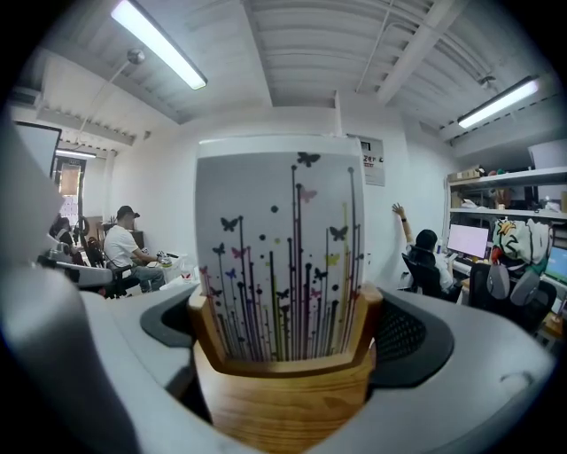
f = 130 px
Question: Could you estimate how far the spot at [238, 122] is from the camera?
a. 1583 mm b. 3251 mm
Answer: a

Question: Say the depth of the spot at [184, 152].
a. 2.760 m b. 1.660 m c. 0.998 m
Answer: b

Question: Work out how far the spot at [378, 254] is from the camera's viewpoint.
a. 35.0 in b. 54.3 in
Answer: b

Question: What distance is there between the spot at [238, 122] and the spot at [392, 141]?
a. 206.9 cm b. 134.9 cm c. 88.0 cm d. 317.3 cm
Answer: a

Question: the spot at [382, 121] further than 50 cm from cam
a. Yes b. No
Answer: a

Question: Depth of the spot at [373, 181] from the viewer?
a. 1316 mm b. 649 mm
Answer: a

